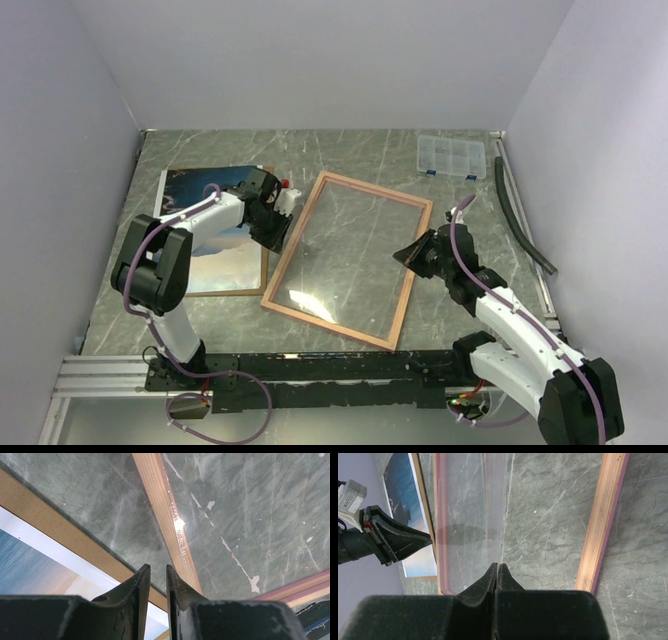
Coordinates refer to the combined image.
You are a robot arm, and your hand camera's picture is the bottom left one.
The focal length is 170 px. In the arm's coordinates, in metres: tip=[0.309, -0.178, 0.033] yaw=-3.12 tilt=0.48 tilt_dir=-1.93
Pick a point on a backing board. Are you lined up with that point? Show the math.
Backing board: pixel (46, 526)
Going straight down, the gripper lands at: (154, 555)
Error right in the image ≈ -0.088 m
Error up in the image ≈ 0.037 m
Image right, in the arm's axes = (cos(yaw), sin(yaw)) = (cos(-3.12), sin(-3.12)) = (-1.000, -0.022)
Image up, in the arm's axes = (-sin(yaw), cos(yaw)) = (0.022, -1.000)
Move = error right · image right + error up · image up = -0.088 · (-1.000, -0.022) + 0.037 · (0.022, -1.000) = (0.089, -0.035) m
New position = tip + move = (0.309, -0.178) + (0.089, -0.035) = (0.398, -0.213) m
Distance to move = √(0.089² + (-0.035)²) = 0.096 m
Lined up (within 0.02 m)? 0.096 ≥ 0.02, so no
